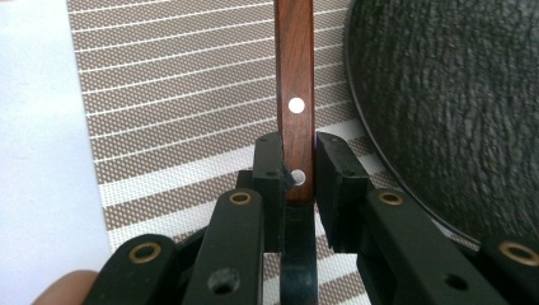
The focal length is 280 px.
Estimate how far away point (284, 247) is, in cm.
8.7
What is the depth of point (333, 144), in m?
0.093
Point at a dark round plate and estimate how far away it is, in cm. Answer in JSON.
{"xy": [443, 55], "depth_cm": 17.3}
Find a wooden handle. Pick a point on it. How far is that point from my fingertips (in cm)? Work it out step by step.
Where the fingertips would meet: pixel (294, 157), depth ~ 11.2 cm
Wooden handle: pixel (294, 29), depth ~ 9.9 cm
Forward = object depth - fingertip depth = 9.9 - 11.2 = -1.3 cm
Right of the fingertips ~ -0.1 cm
Down from the fingertips ~ -4.6 cm
Total distance = sqrt(forward**2 + right**2 + down**2) = sqrt((-1.3)**2 + (-0.1)**2 + (-4.6)**2) = 4.8 cm
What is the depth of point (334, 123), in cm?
16.2
